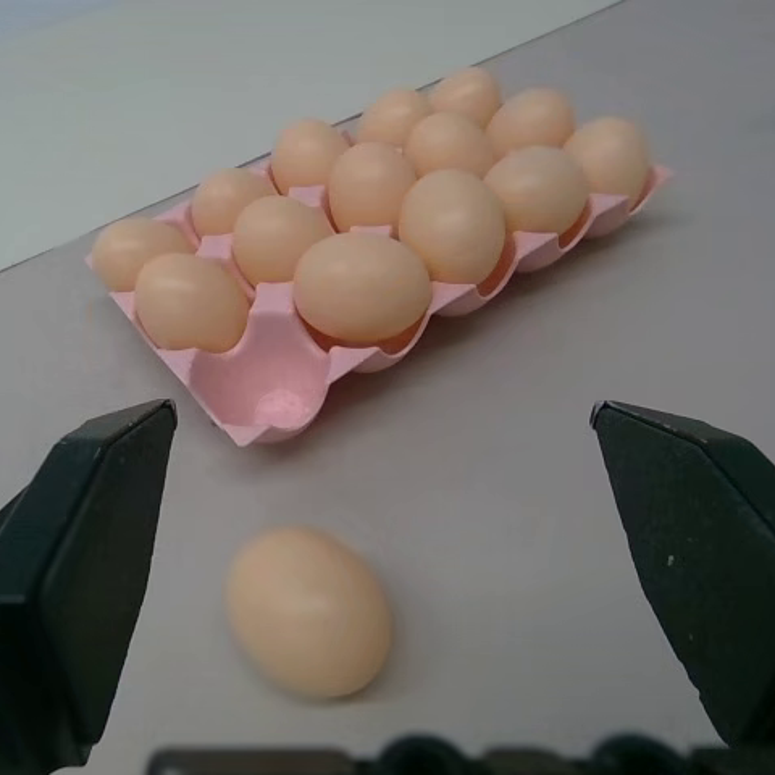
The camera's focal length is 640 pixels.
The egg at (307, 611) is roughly 3.8 cm across.
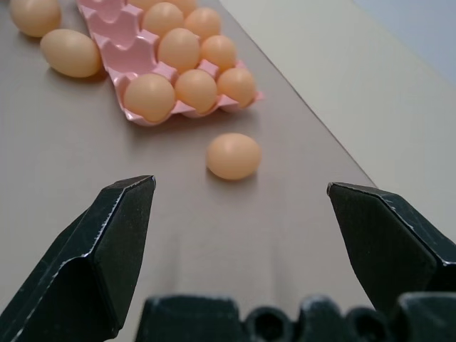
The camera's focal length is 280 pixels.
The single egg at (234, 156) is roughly 4.6 cm across.
